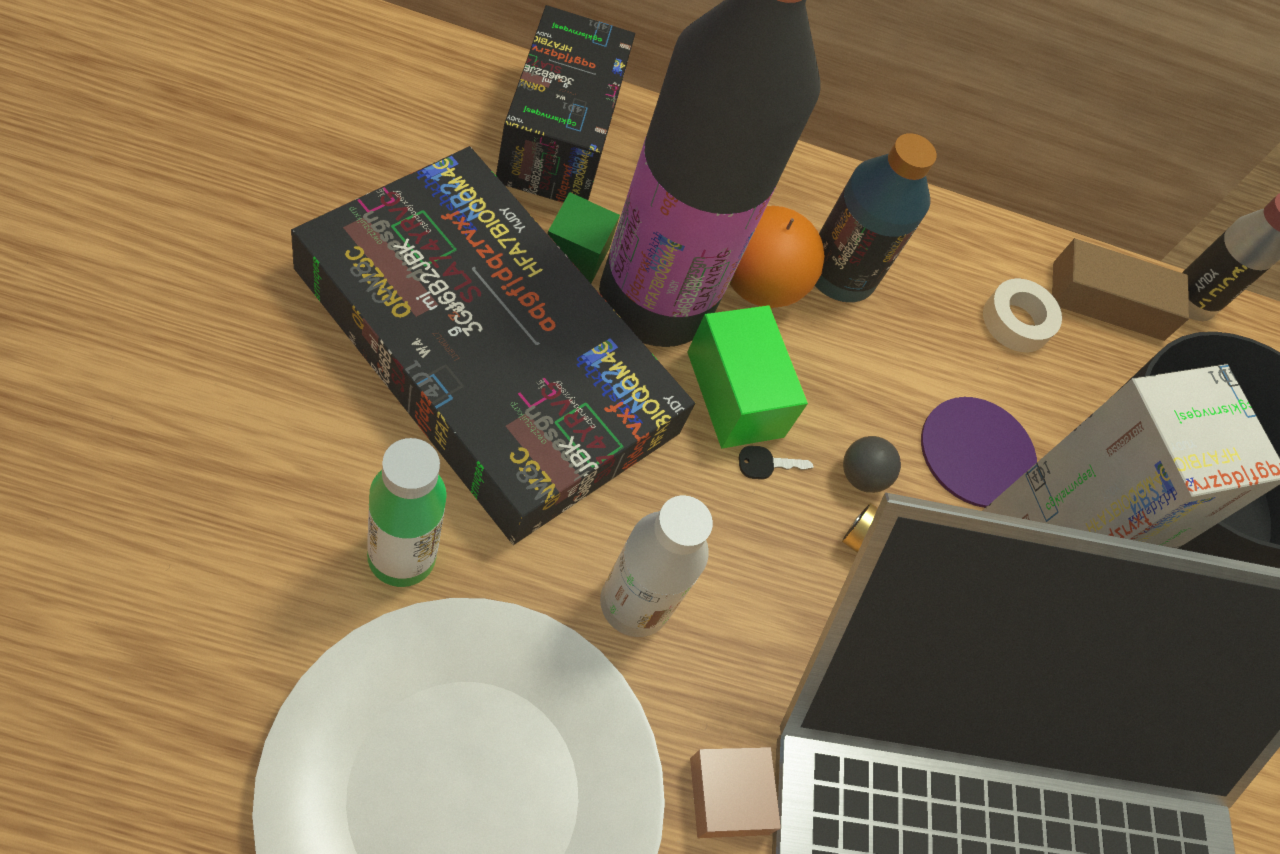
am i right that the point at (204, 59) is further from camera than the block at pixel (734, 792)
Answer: Yes
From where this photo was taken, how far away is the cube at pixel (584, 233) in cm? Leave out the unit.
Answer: 83.6
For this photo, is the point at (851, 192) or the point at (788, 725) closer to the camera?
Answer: point at (788, 725)
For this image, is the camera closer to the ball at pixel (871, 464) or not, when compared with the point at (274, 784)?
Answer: No
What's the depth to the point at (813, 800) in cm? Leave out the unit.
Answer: 70.6
